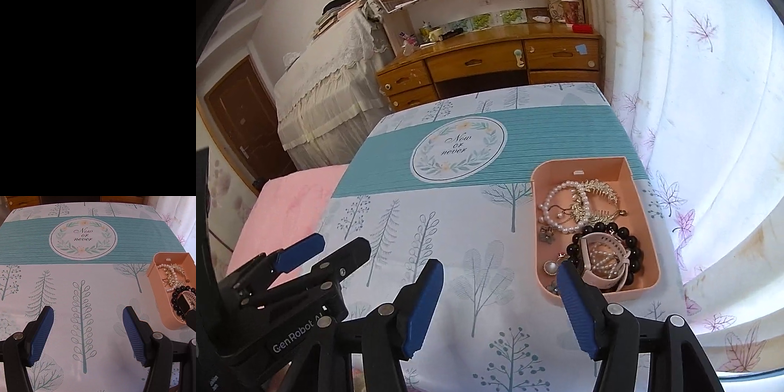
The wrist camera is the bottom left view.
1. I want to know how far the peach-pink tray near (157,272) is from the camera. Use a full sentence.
The z-distance from the camera to the peach-pink tray near (157,272) is 27.8cm.
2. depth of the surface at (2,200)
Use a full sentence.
By my estimate, the surface at (2,200) is 83.5cm from the camera.
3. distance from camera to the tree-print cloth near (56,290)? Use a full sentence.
The tree-print cloth near (56,290) has a depth from the camera of 29.4cm.
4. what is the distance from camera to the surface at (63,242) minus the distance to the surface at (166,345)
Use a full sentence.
Taking the surface at (166,345) as the reference, the surface at (63,242) is farther away by 29.8cm.
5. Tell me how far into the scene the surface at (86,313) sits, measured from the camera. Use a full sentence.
In this image, the depth of the surface at (86,313) is roughly 27.5cm.
